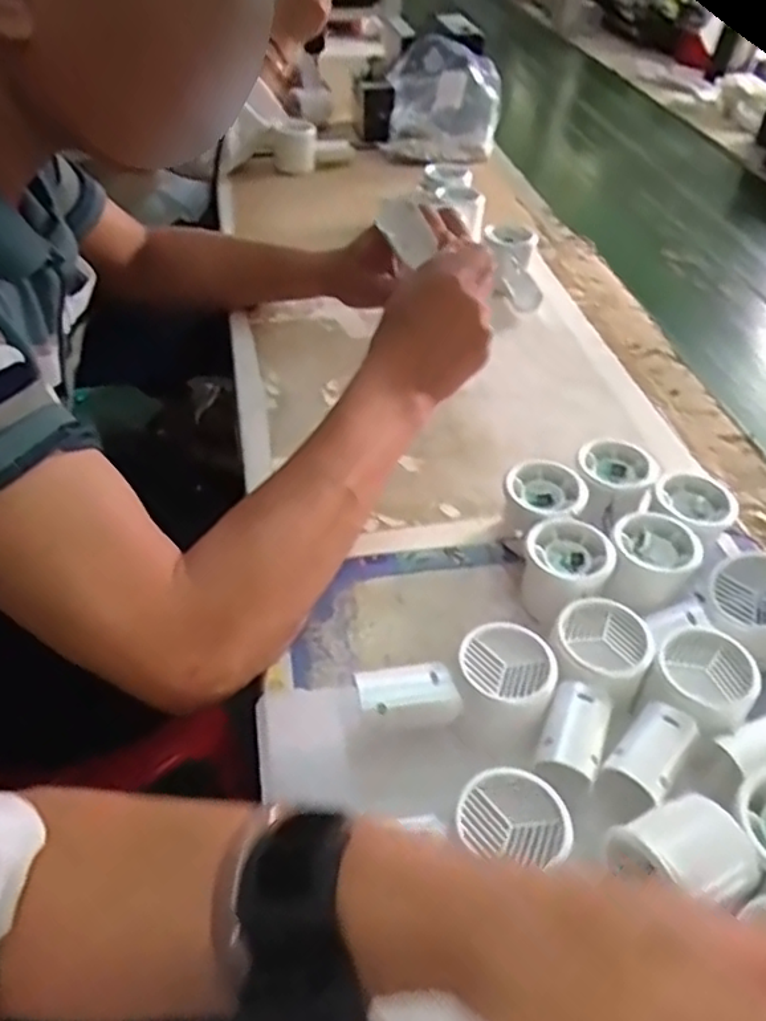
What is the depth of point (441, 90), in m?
1.066
